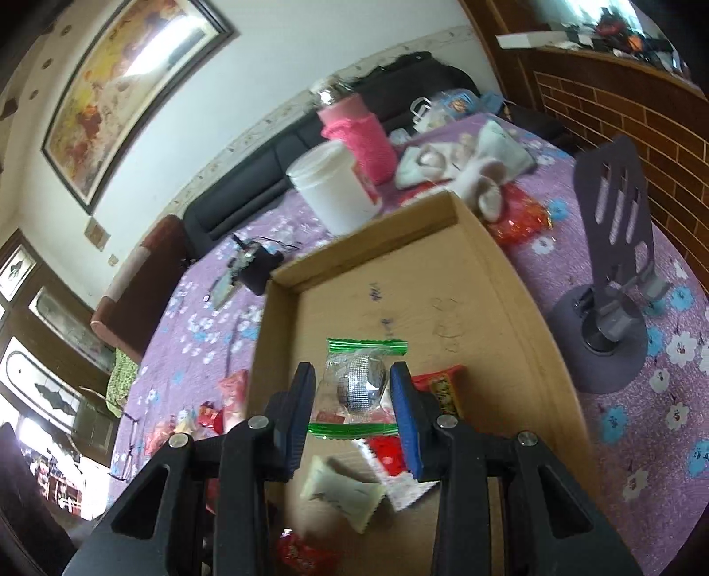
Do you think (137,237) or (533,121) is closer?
(533,121)

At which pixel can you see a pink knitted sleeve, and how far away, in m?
[359, 129], 0.329 m

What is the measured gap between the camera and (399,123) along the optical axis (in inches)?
43.76

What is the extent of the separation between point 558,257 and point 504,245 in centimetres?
5.0

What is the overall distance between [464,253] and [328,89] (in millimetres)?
302

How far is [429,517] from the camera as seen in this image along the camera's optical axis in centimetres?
11.4

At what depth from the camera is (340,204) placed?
1.048 feet

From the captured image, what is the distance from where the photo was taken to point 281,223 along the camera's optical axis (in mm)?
490

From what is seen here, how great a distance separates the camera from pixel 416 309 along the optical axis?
8.25 inches

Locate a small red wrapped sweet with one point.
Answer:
(301, 554)

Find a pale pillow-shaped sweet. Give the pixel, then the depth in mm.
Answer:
(341,492), 135 mm

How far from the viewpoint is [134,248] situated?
1795 mm

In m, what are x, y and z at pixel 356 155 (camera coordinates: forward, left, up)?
(0.356, -0.005, 0.207)

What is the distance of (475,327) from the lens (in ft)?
0.574

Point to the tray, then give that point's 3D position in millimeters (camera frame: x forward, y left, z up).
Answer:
[399, 284], at (236, -41, 12)

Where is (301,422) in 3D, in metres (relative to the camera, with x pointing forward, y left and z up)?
(0.086, 0.017, -0.043)

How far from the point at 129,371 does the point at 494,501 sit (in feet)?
7.873

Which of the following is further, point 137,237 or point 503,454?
point 137,237

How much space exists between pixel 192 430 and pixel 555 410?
0.363 metres

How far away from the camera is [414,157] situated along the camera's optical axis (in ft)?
0.995

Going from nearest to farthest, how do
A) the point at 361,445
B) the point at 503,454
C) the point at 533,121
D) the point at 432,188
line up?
the point at 503,454 → the point at 361,445 → the point at 432,188 → the point at 533,121
